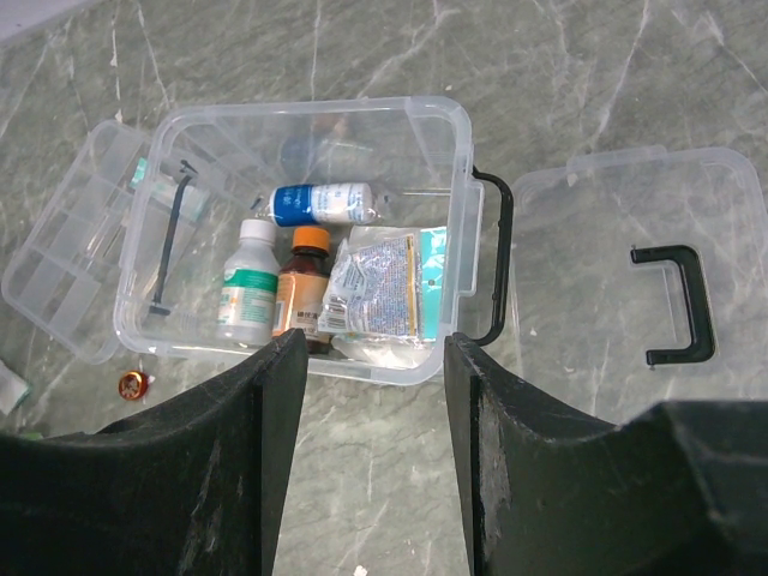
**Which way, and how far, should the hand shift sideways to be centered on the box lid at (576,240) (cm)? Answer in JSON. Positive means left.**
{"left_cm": -14.0}

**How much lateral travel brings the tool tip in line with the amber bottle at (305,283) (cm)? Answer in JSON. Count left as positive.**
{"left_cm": 6.3}

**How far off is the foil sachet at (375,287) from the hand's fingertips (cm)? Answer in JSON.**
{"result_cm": 18.7}

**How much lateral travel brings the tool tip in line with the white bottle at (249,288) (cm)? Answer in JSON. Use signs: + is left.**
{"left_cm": 10.8}

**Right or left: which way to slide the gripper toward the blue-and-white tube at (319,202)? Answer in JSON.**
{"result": "left"}

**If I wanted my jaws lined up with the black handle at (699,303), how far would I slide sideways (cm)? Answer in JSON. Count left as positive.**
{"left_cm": -20.2}

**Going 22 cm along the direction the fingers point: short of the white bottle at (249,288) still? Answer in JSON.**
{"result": false}

